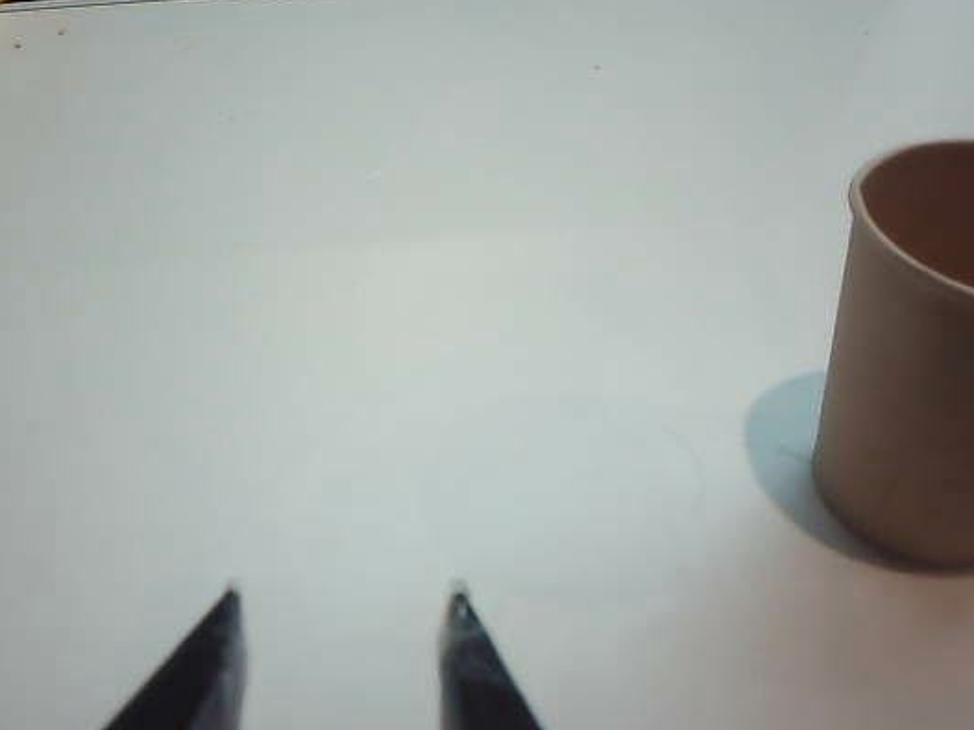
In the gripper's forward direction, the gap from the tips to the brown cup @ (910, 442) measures 9.6 cm.
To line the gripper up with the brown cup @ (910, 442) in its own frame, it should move 12.5 cm to the right and 5.1 cm down.
